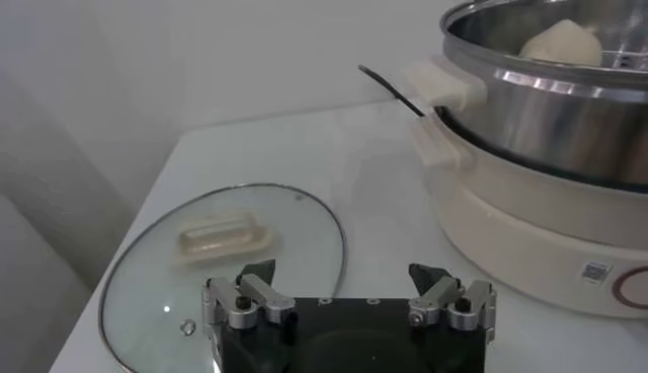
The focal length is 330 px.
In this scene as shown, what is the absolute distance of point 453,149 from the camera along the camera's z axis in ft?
0.990

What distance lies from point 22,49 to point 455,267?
77.2cm

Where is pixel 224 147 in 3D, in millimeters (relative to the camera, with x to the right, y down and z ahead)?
(-191, -76, 628)

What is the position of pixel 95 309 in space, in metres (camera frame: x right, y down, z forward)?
(-0.262, 0.138, 0.375)

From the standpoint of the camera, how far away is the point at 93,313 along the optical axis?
371mm

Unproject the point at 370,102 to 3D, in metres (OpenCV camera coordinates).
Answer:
(0.093, -0.179, 0.701)

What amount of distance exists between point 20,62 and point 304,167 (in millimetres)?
540

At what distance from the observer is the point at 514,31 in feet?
1.214

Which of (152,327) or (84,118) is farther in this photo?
(84,118)

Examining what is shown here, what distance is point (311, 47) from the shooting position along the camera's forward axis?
62.0 cm

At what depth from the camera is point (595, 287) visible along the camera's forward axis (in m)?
0.279

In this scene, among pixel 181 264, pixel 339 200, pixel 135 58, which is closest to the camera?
pixel 181 264

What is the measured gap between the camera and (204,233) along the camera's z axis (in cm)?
37.7

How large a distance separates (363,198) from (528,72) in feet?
0.909

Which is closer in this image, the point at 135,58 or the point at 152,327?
the point at 152,327

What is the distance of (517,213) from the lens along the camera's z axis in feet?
0.941

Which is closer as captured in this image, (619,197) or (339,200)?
(619,197)

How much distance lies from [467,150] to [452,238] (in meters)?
0.126

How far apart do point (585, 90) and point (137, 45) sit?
65.8 cm

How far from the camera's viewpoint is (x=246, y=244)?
14.98 inches

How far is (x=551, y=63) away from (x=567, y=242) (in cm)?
14.5

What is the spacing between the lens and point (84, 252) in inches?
34.19

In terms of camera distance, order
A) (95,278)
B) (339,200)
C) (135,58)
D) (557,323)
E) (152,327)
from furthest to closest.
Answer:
1. (95,278)
2. (135,58)
3. (339,200)
4. (152,327)
5. (557,323)
